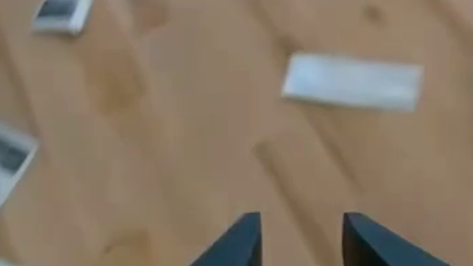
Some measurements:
Prompt: What is the distance between the camera and the lone strip located at (353, 81)?
Response: 30.6 cm

Prompt: So how long's the lone strip located at (353, 81)?
Response: 9.2 cm

